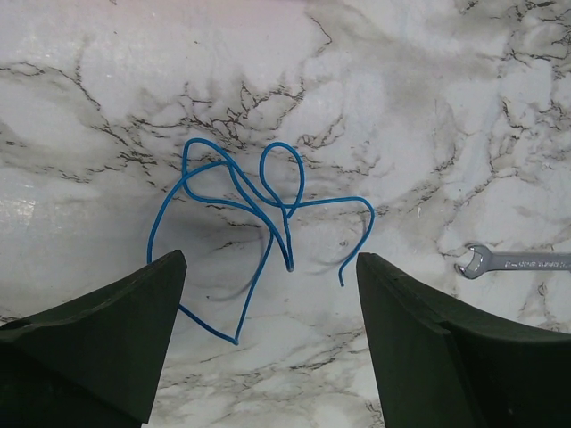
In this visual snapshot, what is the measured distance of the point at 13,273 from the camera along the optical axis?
149 millimetres

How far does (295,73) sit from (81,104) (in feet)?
0.304

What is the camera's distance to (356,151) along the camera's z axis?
0.185 metres

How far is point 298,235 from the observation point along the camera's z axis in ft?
0.617

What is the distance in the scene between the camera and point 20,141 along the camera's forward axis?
5.36 inches

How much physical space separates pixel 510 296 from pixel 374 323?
19.6 centimetres

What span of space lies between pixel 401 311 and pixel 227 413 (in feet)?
0.524

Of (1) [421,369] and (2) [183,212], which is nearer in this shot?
(1) [421,369]

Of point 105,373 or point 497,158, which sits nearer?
point 105,373

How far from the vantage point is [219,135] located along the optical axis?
0.160m

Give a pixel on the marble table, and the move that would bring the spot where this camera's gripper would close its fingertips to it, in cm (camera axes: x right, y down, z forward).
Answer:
(428, 107), offset (8.4, -8.0, 4.2)

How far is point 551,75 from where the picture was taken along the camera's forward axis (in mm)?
212

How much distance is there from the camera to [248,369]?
0.203m

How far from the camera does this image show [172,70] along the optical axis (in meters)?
0.146

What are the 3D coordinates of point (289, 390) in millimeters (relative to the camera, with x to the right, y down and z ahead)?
(1, 108, 218)

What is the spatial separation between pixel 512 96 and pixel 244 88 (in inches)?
6.40

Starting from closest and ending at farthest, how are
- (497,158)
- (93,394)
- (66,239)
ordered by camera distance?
(93,394), (66,239), (497,158)

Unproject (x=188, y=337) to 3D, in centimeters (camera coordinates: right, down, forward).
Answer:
(-5.3, 6.3, 18.5)
